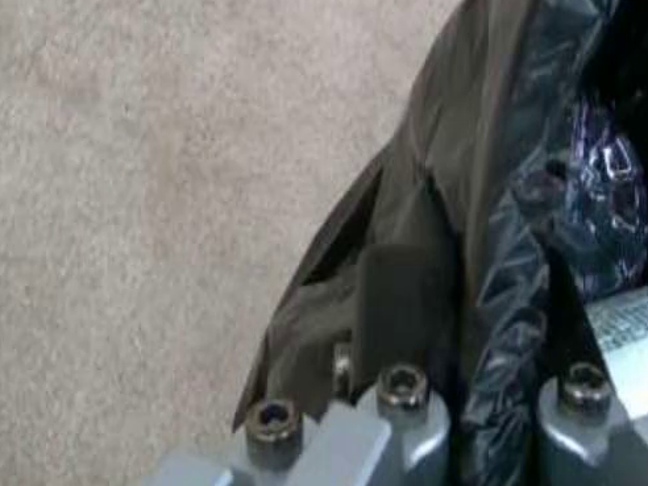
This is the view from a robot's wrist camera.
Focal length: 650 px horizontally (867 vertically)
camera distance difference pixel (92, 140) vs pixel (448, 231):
33.8 cm
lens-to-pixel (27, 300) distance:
40.8 cm
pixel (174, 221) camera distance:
46.8 cm
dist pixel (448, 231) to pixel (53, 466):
34.1 cm
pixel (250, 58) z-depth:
54.2 cm
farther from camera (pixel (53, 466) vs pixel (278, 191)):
pixel (278, 191)
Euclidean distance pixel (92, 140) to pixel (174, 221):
6.7 cm
